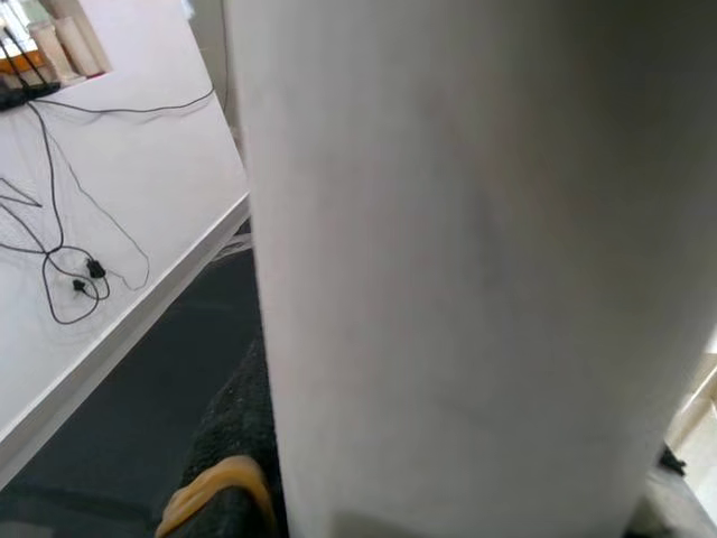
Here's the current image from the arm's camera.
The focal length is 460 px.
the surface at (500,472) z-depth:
60mm.
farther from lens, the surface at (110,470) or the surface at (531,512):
The surface at (110,470).
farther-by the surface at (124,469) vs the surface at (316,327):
264mm.
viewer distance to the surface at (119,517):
293mm.
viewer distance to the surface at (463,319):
54mm.
